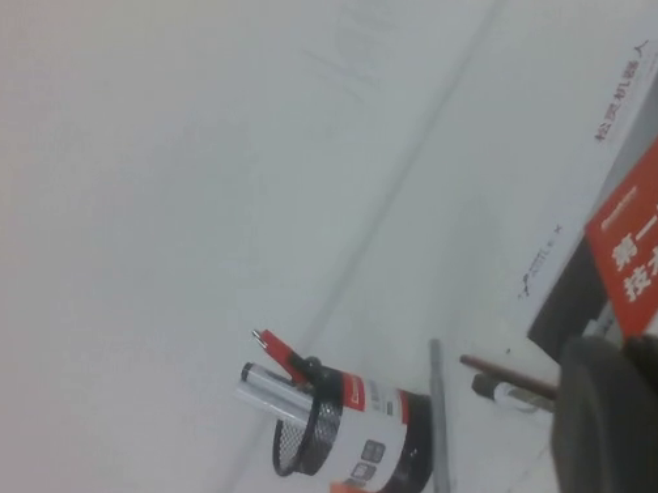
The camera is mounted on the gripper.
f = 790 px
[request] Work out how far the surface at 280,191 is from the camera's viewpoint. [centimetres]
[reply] 88.9
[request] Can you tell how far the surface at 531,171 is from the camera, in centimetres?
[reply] 57.6
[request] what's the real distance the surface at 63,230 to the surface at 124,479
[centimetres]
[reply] 39.6
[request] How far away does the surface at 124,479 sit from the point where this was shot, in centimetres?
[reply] 108.1
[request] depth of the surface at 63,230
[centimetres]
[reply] 87.5
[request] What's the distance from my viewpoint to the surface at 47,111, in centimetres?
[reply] 80.8
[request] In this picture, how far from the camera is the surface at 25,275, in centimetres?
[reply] 89.4
